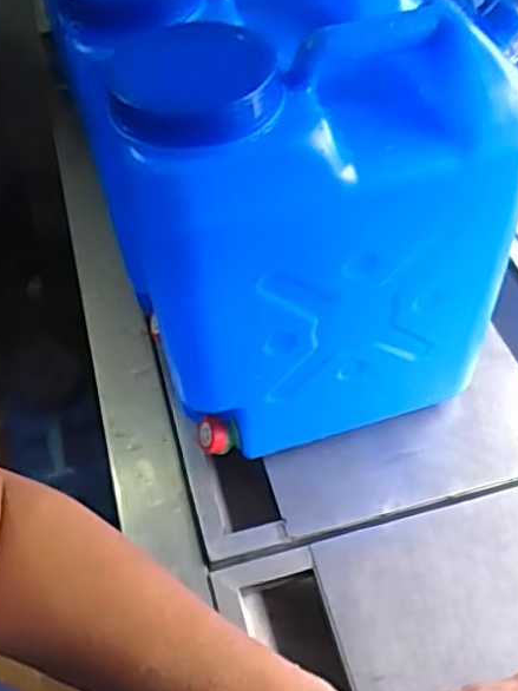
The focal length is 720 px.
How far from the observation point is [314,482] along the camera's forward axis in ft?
2.506

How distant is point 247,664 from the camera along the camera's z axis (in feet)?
1.030

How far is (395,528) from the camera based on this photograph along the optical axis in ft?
2.411

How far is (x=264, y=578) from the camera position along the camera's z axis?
0.713 metres

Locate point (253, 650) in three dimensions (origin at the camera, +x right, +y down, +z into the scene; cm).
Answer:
(-0.3, 13.9, 32.3)

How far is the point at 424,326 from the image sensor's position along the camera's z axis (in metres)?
0.680

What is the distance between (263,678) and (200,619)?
0.131 feet

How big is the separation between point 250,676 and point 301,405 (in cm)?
41.8

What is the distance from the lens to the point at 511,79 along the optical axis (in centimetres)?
53.3

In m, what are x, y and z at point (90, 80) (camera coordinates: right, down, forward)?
(-0.145, -0.227, 0.629)

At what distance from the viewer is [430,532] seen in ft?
2.400

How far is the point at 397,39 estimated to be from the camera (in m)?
0.534

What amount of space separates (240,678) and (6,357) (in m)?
1.071

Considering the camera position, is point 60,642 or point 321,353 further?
point 321,353

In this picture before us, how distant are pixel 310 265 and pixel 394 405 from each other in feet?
0.844

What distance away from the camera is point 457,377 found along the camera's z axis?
76.2cm

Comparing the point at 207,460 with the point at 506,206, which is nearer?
the point at 506,206

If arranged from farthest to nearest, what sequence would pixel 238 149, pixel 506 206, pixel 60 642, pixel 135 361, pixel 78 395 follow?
pixel 78 395 → pixel 135 361 → pixel 506 206 → pixel 238 149 → pixel 60 642

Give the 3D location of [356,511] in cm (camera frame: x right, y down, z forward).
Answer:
(10.2, 17.4, 74.6)

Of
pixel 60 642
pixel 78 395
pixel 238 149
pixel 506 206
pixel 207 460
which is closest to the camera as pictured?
pixel 60 642

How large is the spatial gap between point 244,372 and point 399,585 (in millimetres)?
268

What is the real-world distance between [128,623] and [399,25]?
1.468 feet

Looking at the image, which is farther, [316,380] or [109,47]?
[316,380]
